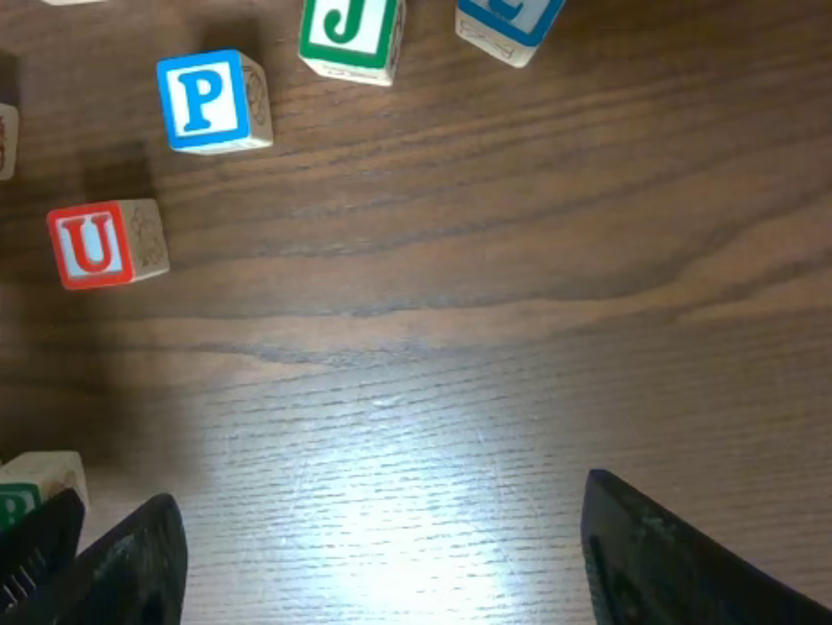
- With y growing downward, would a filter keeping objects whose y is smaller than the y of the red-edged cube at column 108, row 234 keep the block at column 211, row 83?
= yes
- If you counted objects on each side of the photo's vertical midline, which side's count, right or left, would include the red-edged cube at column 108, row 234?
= left
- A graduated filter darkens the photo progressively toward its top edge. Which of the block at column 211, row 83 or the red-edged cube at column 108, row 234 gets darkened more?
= the block
